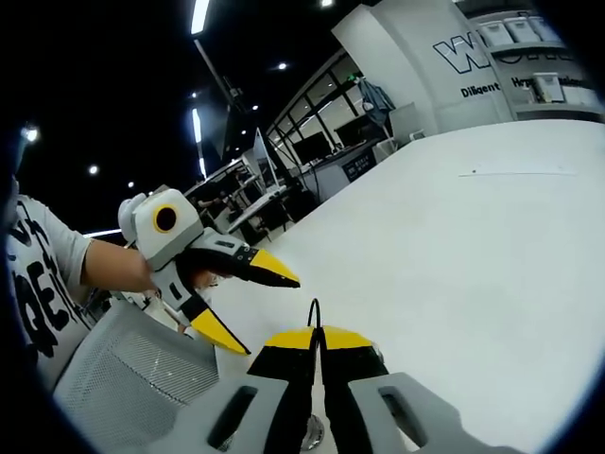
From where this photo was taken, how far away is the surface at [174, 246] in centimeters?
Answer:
around 16.8 centimetres
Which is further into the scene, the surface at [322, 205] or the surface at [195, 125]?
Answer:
the surface at [195, 125]
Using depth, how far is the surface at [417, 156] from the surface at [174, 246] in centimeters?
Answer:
around 75.7 centimetres
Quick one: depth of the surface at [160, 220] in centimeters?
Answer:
around 15.0 centimetres
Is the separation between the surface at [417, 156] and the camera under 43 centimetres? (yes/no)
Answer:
no
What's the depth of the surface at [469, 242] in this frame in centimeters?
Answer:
around 19.0 centimetres
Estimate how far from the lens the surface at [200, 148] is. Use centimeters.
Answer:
around 338.7 centimetres
